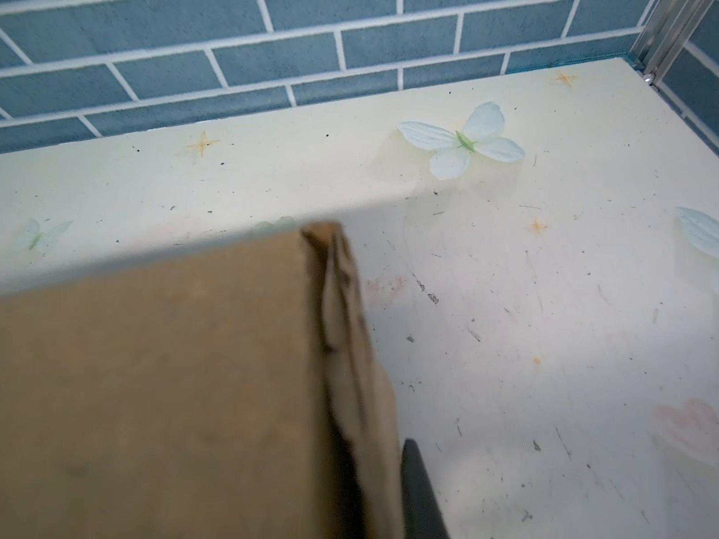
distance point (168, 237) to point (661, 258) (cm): 38.2
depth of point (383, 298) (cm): 21.4
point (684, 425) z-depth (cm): 15.0
